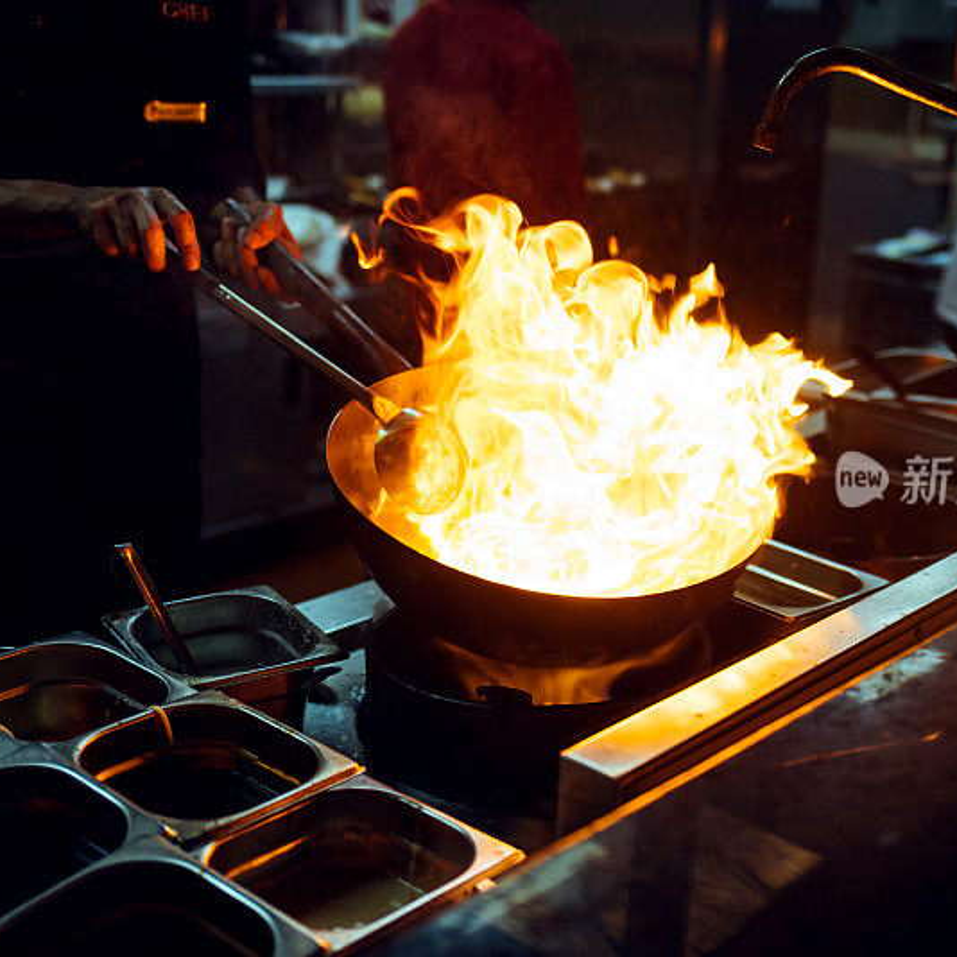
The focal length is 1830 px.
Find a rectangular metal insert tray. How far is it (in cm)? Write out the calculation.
Pixel: (208, 766)
Endpoints: (72, 758), (359, 769)
Size in the image = sqrt((359 - 72)^2 + (769 - 758)^2) = 287 px
Physical size ≈ 18.7 cm
Depth = focal length * physical size / size in the image = 1830 * 18.7 / 287 = 119.2 cm
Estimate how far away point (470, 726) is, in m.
1.242
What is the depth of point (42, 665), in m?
1.276
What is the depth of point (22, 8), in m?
1.661
